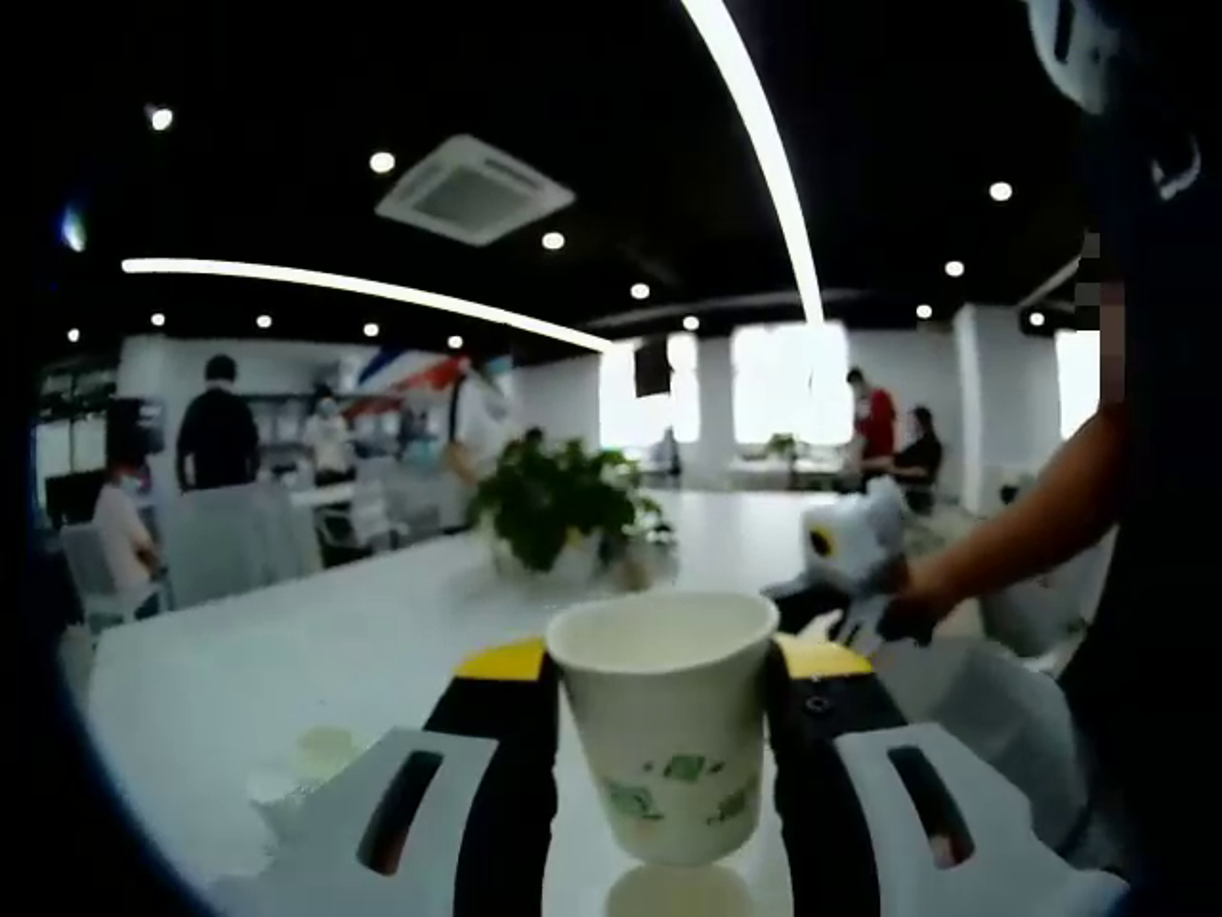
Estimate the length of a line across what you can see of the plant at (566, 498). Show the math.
Actual span ≈ 31.8 cm
Edges: (496, 534), (635, 465)
Apparent span = √((635 - 496)² + (534 - 465)²) = 155 px
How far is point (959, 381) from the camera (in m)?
3.976
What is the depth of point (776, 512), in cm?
146.2
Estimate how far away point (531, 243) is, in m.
3.276
